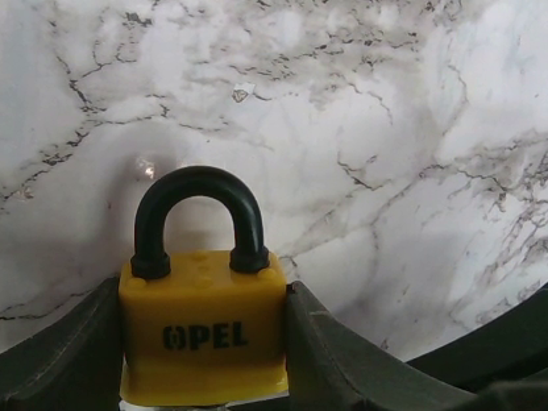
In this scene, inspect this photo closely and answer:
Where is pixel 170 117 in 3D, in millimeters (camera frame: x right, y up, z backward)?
(-28, 24, -139)

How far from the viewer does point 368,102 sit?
184mm

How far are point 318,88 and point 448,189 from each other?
0.096 m

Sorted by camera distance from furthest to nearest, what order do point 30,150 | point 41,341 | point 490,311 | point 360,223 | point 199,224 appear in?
point 490,311, point 360,223, point 199,224, point 30,150, point 41,341

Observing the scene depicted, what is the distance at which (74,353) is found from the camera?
3.49 inches

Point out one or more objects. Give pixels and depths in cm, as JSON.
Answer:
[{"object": "marble counter", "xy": [395, 103], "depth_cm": 19.3}, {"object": "yellow padlock", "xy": [200, 327], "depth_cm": 13.0}]

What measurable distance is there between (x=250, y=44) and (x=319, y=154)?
1.88 inches

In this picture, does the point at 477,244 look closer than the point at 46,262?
No

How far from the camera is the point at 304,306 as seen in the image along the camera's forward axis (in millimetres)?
119

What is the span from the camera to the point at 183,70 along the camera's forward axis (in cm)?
13.7

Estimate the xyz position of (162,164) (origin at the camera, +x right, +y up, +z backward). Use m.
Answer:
(-0.031, 0.012, -0.143)

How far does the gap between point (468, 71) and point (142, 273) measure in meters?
0.154

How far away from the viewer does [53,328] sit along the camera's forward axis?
0.329 feet

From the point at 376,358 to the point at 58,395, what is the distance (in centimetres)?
5.4

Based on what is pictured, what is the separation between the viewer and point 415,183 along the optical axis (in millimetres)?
218

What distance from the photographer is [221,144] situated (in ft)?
0.502

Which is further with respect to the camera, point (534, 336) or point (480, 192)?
point (480, 192)

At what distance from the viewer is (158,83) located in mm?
134
